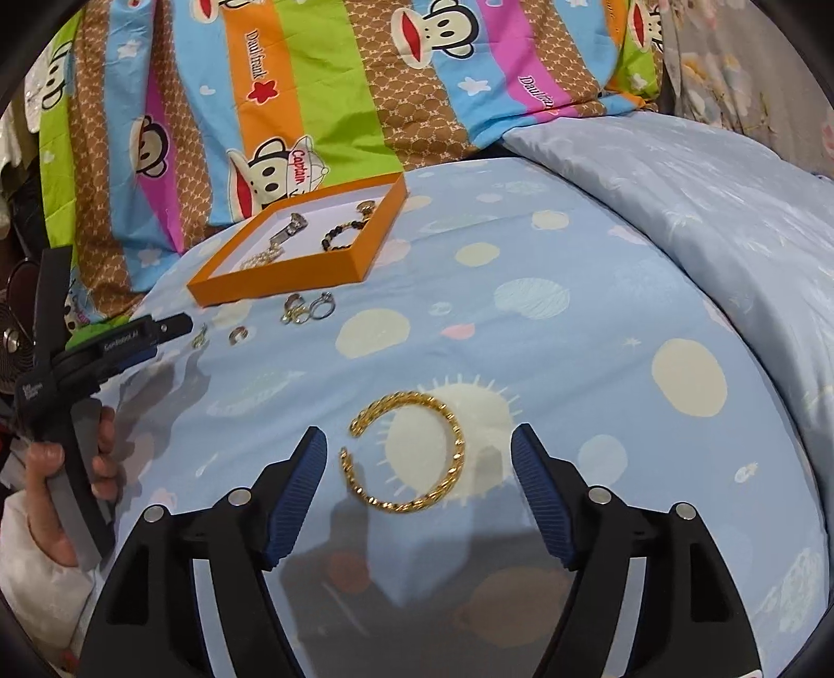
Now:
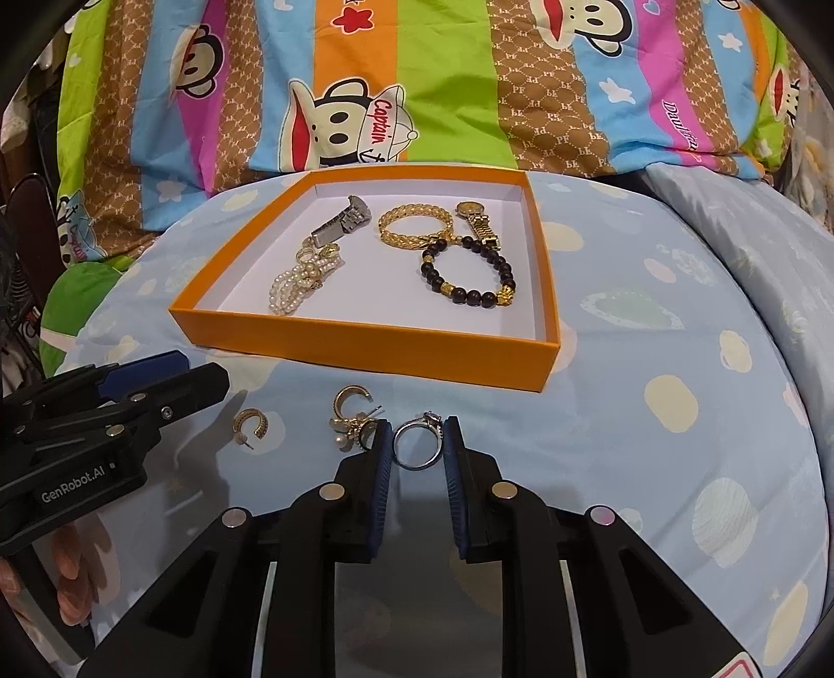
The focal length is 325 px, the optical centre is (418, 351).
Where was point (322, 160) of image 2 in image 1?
[263, 206]
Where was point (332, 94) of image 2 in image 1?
[260, 155]
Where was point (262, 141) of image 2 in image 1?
[215, 202]
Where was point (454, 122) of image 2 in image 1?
[352, 152]
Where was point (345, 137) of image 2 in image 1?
[276, 185]
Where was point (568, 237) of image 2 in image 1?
[421, 200]
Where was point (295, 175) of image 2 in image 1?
[246, 219]
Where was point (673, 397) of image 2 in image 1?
[478, 251]
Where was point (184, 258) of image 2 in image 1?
[180, 288]
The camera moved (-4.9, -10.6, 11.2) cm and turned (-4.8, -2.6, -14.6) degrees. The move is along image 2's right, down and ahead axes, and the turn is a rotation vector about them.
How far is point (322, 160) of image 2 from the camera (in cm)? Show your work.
In image 1: (263, 206)
Lens distortion: too large to triangulate
Estimated depth ≈ 40.2 cm
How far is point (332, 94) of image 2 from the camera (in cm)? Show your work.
In image 1: (260, 155)
Lens distortion: too large to triangulate
Estimated depth ≈ 35.5 cm
